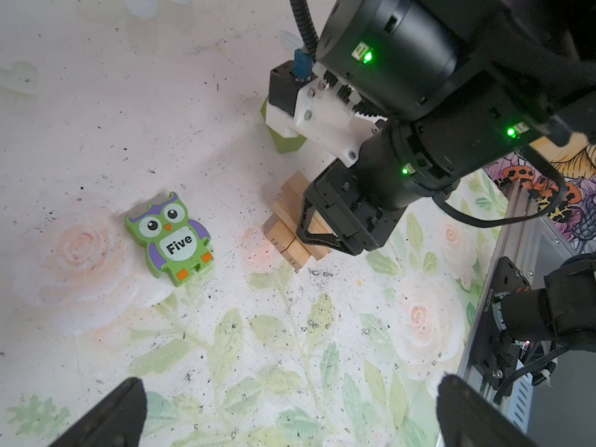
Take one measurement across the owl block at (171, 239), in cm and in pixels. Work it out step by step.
Physical span ≈ 6.9 cm
Edges: (149, 202), (192, 274)
Span in the image = √((192 - 149)² + (274 - 202)²) = 84 px
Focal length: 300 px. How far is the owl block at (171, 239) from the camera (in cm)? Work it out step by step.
Depth = focal length · physical span / span in the image = 300 · 6.9 / 84 = 24.6 cm
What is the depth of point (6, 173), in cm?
23.9
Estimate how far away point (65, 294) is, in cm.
23.1
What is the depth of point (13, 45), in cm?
27.4
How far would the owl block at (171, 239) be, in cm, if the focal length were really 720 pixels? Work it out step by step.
Depth = focal length · physical span / span in the image = 720 · 6.9 / 84 = 59.1 cm
